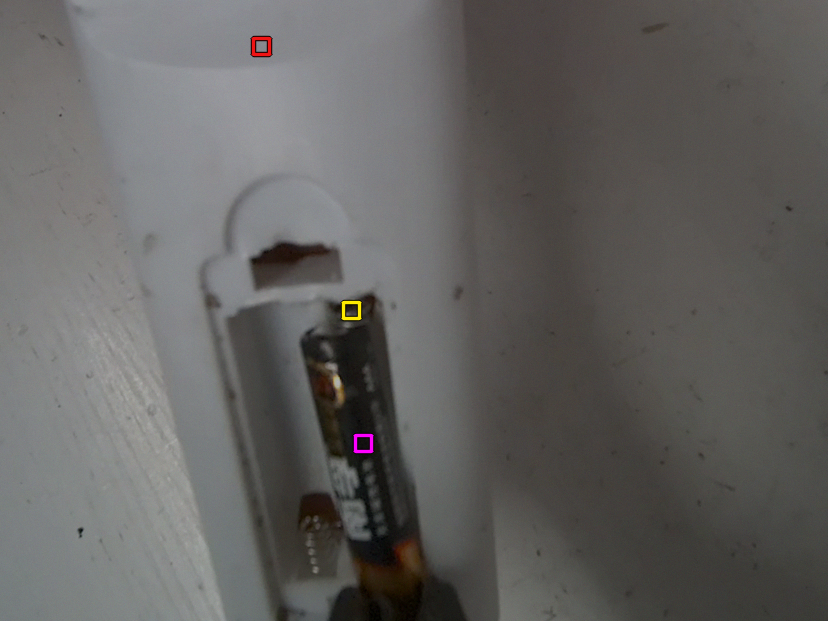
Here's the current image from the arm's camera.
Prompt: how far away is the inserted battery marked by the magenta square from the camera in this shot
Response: Depth: 8.7 cm.

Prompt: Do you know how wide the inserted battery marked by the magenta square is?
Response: 1.1 cm

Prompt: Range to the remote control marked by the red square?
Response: Depth: 7.5 cm.

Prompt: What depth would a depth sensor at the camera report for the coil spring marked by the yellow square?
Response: That's 8.7 cm.

